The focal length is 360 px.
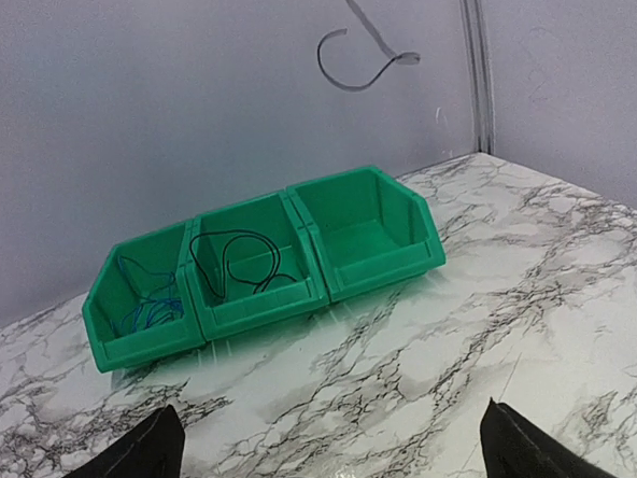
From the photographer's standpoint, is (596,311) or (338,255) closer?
(596,311)

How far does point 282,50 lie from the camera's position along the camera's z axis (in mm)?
509

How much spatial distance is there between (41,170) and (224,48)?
0.337 m

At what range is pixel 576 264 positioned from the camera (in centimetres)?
32.0

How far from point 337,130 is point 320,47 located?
5.63 inches

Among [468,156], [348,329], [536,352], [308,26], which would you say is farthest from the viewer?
[468,156]

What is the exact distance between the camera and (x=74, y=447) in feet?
0.812

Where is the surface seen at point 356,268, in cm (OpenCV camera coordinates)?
(3.5, 2.7, 33.3)

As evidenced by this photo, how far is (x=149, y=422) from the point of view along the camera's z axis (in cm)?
8.0

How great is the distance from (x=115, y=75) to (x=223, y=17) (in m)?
0.179

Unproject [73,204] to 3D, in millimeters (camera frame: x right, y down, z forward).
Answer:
(-383, -55, 479)

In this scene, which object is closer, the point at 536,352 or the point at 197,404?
the point at 536,352

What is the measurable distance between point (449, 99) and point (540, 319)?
0.508 m

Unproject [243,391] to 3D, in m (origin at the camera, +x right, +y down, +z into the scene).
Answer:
(-0.064, 0.129, 0.286)

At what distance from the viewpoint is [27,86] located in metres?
0.386

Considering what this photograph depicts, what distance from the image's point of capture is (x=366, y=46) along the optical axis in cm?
55.1

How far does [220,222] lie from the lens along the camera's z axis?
0.445 metres

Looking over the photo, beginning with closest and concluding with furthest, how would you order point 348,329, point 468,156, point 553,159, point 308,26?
point 348,329, point 308,26, point 553,159, point 468,156

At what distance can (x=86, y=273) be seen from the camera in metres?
0.525

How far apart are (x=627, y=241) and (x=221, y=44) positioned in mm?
609

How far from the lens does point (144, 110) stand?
0.473 meters

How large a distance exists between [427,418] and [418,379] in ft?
0.122

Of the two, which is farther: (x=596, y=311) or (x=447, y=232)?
(x=447, y=232)
